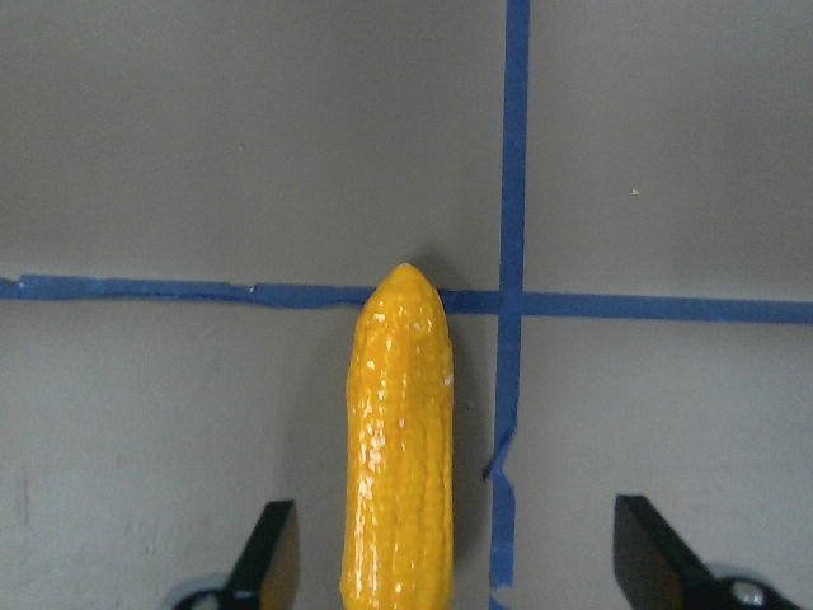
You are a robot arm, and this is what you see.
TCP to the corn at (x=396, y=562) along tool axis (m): 0.039
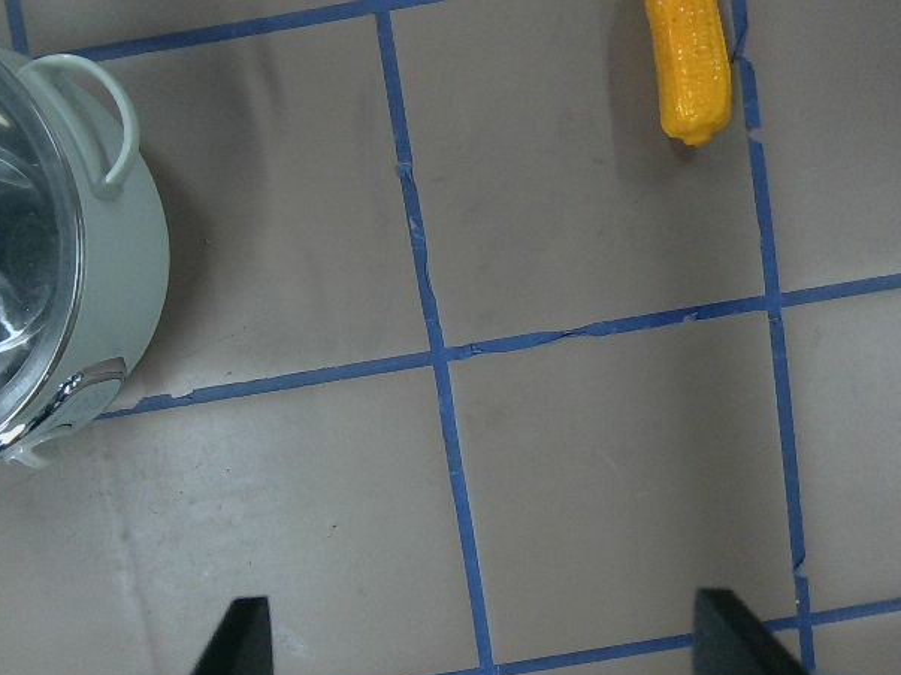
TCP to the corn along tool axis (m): 0.283
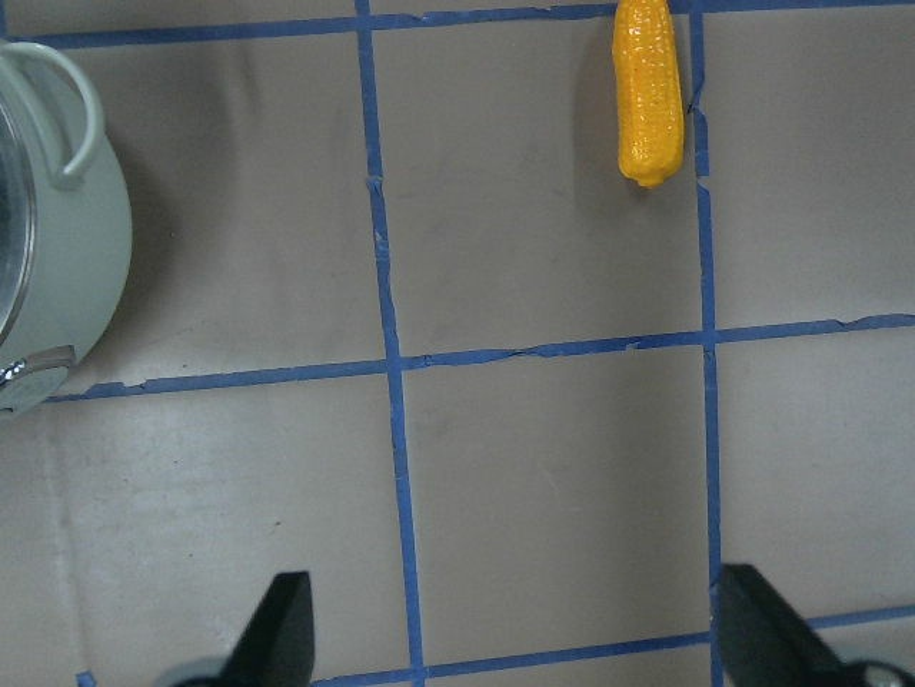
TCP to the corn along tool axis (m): 0.291
